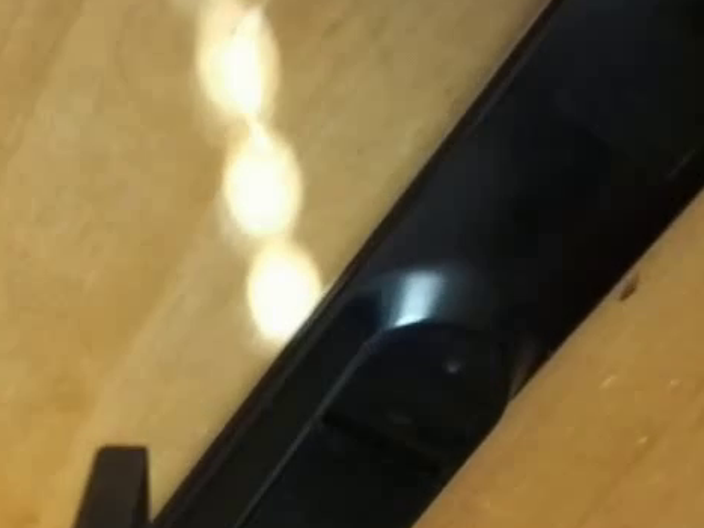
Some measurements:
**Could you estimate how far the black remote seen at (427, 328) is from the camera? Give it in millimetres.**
I'd estimate 232 millimetres.

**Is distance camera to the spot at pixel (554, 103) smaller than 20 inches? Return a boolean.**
true

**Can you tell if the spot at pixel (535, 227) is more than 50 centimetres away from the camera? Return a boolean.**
false

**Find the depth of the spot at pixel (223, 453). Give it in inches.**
Maybe 10 inches.

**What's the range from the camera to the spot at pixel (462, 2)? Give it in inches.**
It's about 9 inches away.

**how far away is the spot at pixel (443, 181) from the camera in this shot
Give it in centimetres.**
Roughly 23 centimetres from the viewpoint.

